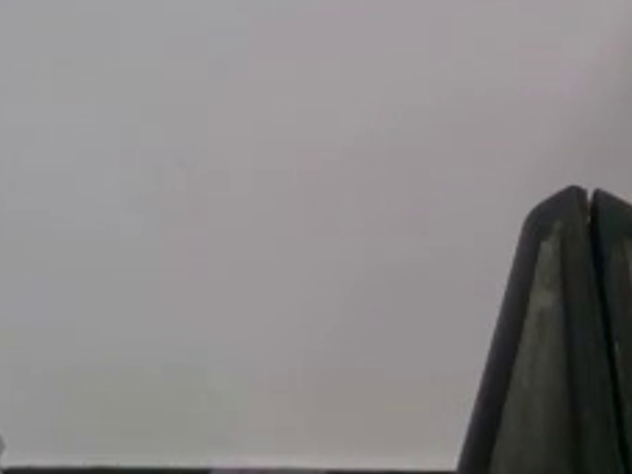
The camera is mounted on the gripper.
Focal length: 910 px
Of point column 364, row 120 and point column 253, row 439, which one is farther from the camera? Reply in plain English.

Point column 253, row 439, by depth.

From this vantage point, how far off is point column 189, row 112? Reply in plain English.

Close to 74.3 centimetres.

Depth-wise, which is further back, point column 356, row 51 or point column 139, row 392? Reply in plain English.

It's point column 139, row 392.

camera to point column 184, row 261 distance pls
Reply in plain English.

Estimated at 83.9 centimetres.

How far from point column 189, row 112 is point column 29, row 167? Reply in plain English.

Looks like 15.1 centimetres.

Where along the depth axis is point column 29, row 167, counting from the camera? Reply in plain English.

Estimated at 80.1 centimetres.

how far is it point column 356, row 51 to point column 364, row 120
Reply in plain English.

5.9 centimetres

